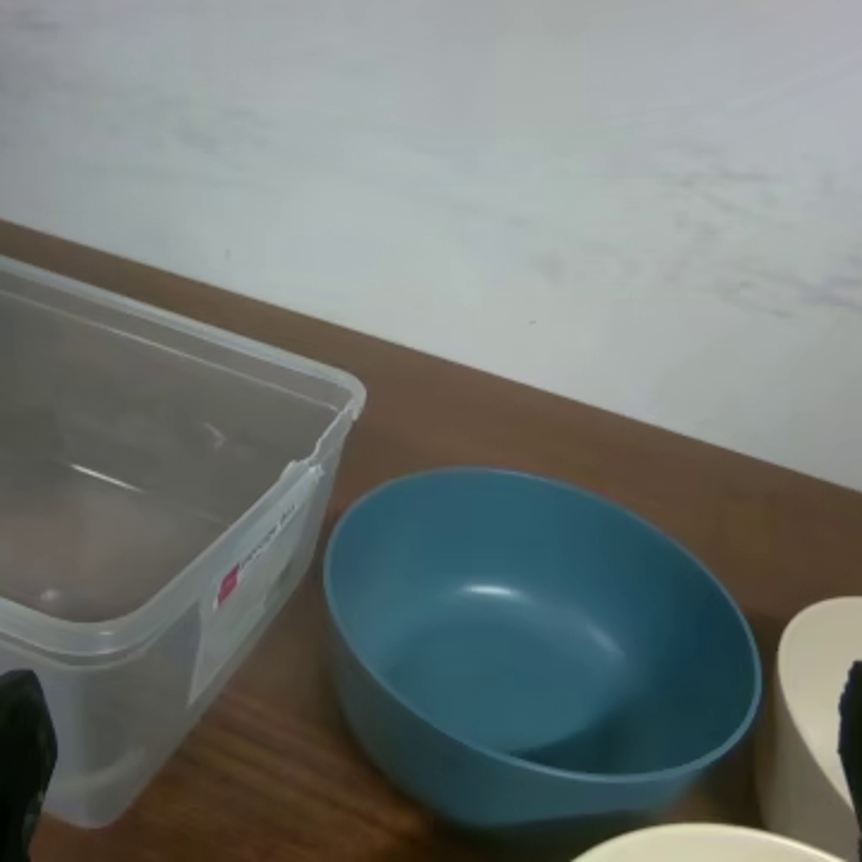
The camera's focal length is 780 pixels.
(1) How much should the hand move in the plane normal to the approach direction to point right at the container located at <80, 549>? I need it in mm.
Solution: The sideways and vertical offset from the gripper's axis to the container located at <80, 549> is 161 mm to the left and 128 mm down.
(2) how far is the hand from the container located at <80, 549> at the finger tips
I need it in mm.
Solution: Looks like 307 mm.
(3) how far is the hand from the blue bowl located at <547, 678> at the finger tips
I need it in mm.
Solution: Looks like 269 mm.
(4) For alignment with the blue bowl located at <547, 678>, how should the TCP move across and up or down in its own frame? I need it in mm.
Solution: Go 53 mm to the right and 175 mm down.
